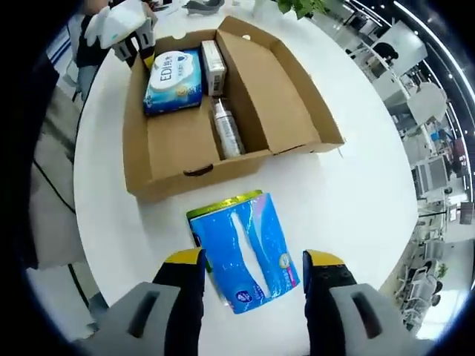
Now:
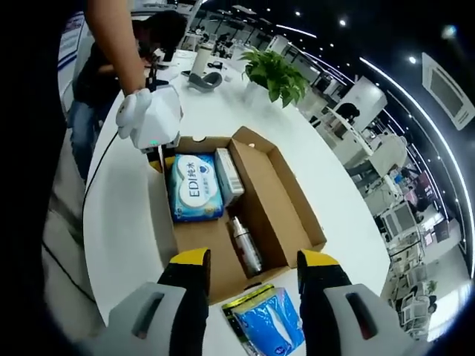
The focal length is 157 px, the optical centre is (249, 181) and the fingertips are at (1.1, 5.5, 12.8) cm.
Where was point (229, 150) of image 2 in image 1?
[216, 41]
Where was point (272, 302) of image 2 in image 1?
[242, 209]
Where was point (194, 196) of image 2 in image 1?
[164, 80]
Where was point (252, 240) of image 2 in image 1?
[234, 124]
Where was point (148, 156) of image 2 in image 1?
[127, 62]
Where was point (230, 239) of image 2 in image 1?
[210, 126]
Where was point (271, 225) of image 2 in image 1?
[253, 104]
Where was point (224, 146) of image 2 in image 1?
[210, 38]
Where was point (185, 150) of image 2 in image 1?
[166, 50]
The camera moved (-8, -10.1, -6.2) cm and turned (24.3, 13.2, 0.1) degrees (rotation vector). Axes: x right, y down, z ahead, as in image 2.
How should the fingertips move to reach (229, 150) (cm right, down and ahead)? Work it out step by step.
In image 1: (216, 41)
Lens distortion: too large to triangulate
Estimated depth: about 34.5 cm
Right of the camera = (x - centre x) * depth / focal length = (229 - 249) * 34.5 / 157 = -4.4 cm
Down from the camera = (y - centre y) * depth / focal length = (150 - 181) * 34.5 / 157 = -6.8 cm
Offset = (right, down, depth) - fingertips = (-4.4, -6.8, 34.5) - (1.1, 5.5, 12.8) = (-5.5, -12.3, 21.7) cm
Between the fingers? no
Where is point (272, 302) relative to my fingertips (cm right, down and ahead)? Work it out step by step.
In image 1: (242, 209)
Lens distortion: too large to triangulate
Estimated depth: about 19.7 cm
Right of the camera: about 3.6 cm
Down from the camera: about 19.8 cm
Offset = (right, down, depth) - fingertips = (3.6, 19.8, 19.7) - (1.1, 5.5, 12.8) = (2.5, 14.3, 6.9) cm
Between the fingers? no
